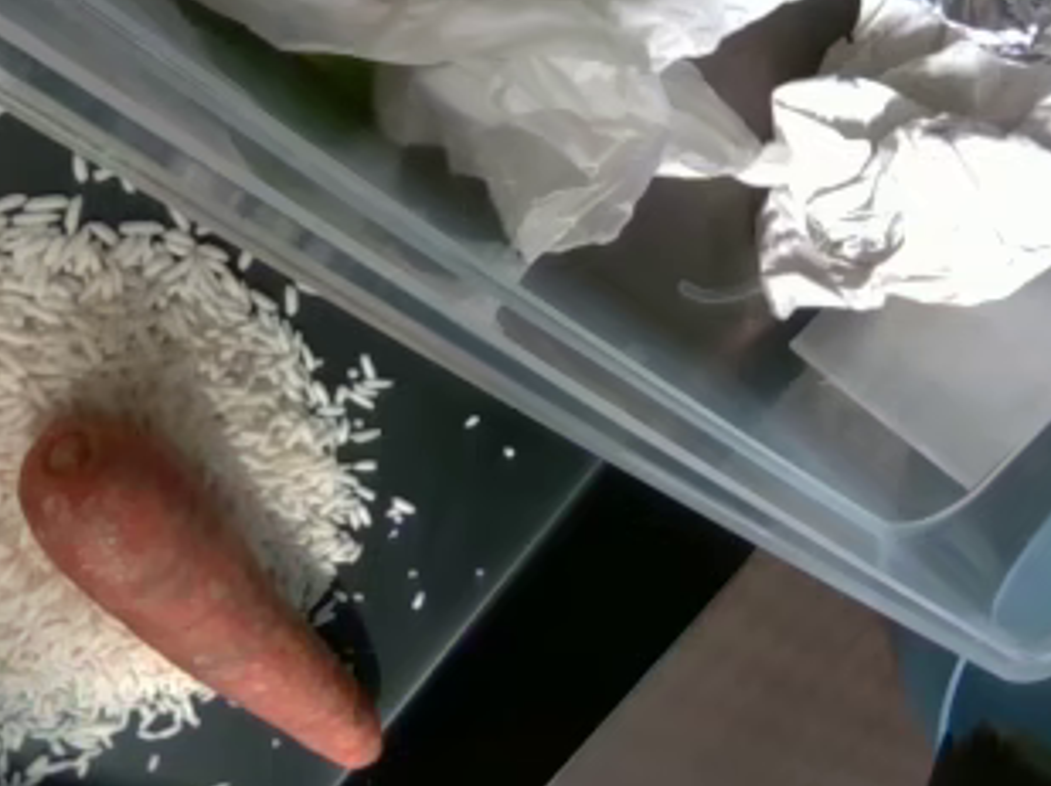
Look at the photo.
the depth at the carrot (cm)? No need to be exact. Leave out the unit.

18

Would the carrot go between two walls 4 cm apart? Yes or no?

yes

